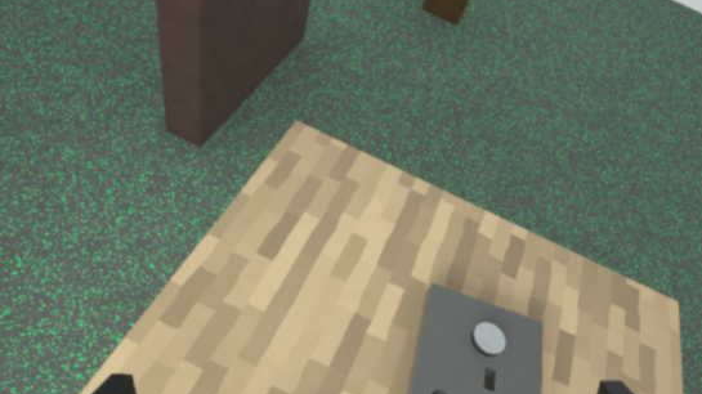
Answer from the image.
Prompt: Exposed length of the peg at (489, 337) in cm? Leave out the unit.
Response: 1

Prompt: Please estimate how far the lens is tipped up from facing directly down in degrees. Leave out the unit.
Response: 43

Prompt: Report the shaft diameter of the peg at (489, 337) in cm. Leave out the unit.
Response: 4

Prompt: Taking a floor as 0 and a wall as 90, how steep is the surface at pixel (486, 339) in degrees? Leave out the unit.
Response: 0

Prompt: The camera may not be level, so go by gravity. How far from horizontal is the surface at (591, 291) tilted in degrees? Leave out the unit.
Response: 0

